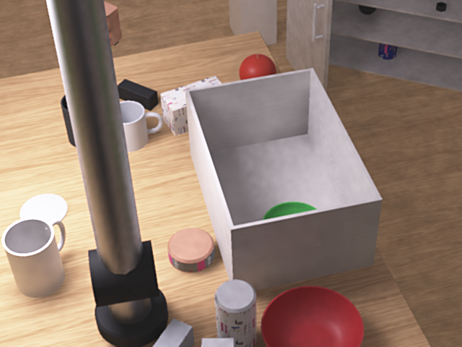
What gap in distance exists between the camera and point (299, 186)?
1.633 meters

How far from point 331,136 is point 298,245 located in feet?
0.891

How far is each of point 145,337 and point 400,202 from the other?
4.356 feet

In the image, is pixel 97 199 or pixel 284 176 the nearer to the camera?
pixel 97 199

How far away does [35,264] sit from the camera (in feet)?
4.585

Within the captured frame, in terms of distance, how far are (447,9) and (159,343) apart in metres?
1.845

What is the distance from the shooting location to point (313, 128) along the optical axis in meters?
1.692

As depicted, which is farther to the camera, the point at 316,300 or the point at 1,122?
the point at 1,122

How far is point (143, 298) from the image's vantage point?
131.6cm

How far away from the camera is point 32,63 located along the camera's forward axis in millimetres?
3080

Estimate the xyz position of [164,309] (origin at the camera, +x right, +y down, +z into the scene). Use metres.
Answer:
(-0.113, 0.228, 1.387)

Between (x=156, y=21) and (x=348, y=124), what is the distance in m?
0.954

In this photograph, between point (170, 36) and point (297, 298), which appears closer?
point (297, 298)

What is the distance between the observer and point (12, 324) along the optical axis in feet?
4.647

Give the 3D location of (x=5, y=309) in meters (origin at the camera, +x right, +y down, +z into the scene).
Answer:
(-0.396, 0.237, 1.440)

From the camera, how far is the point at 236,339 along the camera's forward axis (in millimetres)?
1322

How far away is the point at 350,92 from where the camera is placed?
2.895 m

